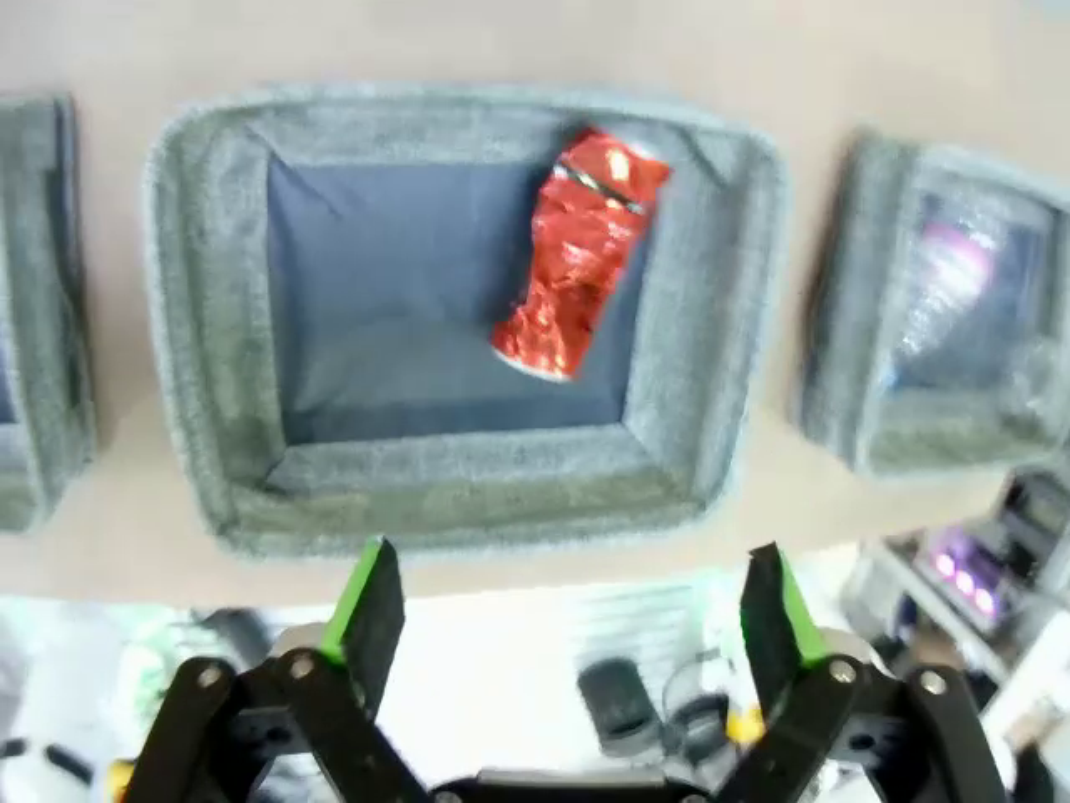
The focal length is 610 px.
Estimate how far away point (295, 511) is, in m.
0.322
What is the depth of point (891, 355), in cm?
40.4
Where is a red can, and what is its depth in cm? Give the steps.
Location: (577, 251)
Opposite edges: (517, 365), (625, 144)
Size in pixels = sqrt((625 - 517)^2 + (365 - 144)^2) = 246 px
Physical size ≈ 11.7 cm
Distance from the camera = focal length * physical size / size in pixels = 610 * 11.7 / 246 = 29.0 cm
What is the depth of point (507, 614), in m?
0.627
